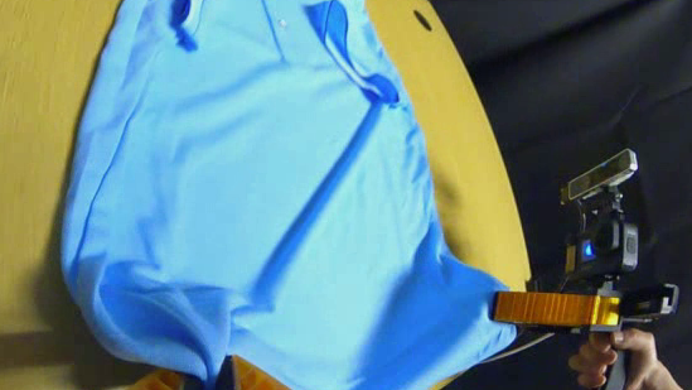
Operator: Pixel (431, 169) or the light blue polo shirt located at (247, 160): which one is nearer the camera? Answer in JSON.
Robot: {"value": "light blue polo shirt located at (247, 160)"}
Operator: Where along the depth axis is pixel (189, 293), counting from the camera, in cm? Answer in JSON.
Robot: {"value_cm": 18.2}
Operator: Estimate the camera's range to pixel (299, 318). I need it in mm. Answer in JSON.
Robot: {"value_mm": 244}
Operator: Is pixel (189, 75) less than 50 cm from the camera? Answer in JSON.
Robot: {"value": true}
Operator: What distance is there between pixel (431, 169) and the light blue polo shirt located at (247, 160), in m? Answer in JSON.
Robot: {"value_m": 0.274}
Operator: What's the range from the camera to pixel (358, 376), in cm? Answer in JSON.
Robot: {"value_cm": 26.9}
